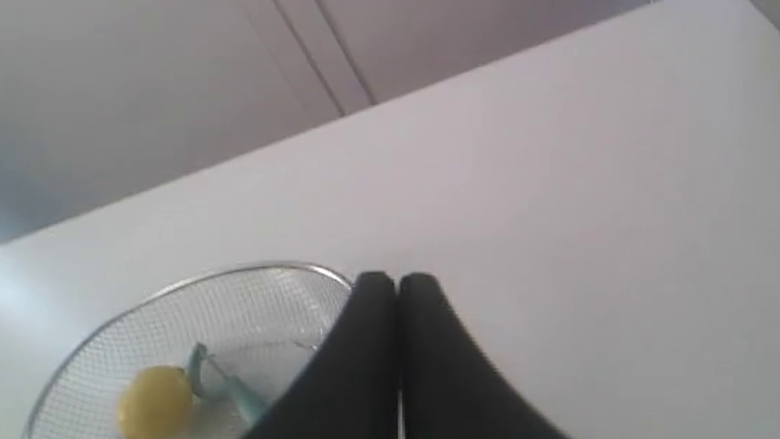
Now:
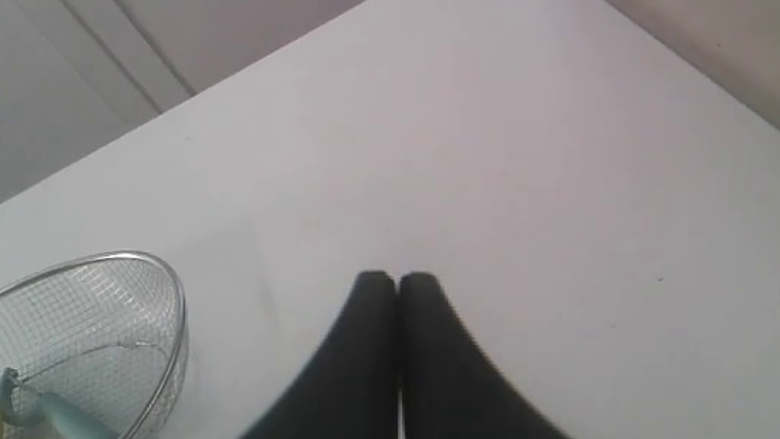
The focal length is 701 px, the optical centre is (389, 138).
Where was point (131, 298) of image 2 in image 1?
[315, 306]
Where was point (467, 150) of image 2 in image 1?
[660, 229]
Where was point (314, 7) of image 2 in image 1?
[491, 13]
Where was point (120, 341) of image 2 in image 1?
[299, 341]
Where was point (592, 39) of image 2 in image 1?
out of view
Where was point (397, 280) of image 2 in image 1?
on the gripper
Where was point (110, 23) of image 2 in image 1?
[299, 7]
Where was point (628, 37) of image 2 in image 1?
out of view
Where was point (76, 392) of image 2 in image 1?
[257, 381]
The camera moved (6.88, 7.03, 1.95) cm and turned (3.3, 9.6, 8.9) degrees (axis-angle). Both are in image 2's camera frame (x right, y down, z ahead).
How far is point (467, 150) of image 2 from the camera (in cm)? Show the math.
Match in image 1: (660, 229)
Lens distortion: small
Without the rotation = (660, 229) rotated by (-3.3, -9.6, -8.9) degrees = (547, 232)
Shift in y = 232 - 150 = 82 px
Pixels from centre = 232 - 138 = 94 px
Depth = (focal length * move down - pixels from centre * move ahead) / shift = (701 * 7.03 - 94 * 1.95) / 82 = (4928.03 - 183.3) / 82 = 4744.73 / 82 = 57.9 cm
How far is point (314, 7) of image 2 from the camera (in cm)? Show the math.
Match in image 1: (491, 13)
Lens distortion: small
Without the rotation = (491, 13) rotated by (-3.3, -9.6, -8.9) degrees = (356, 50)
Shift in y = 50 - 7 = 43 px
Pixels from centre = 50 - 138 = -88 px
Depth = (focal length * move down - pixels from centre * move ahead) / shift = (701 * 7.03 - (-88) * 1.95) / 43 = (4928.03 - (-171.6)) / 43 = 5099.63 / 43 = 118.6 cm
